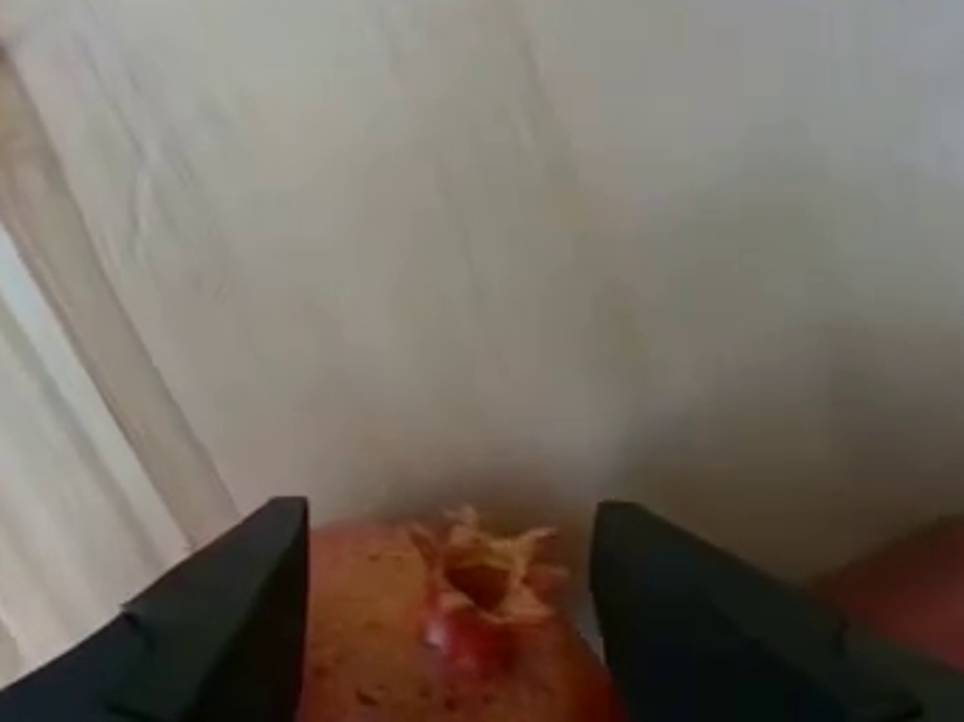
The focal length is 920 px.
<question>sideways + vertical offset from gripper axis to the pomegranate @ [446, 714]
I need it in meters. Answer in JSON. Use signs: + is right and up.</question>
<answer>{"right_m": -0.003, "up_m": -0.015}</answer>
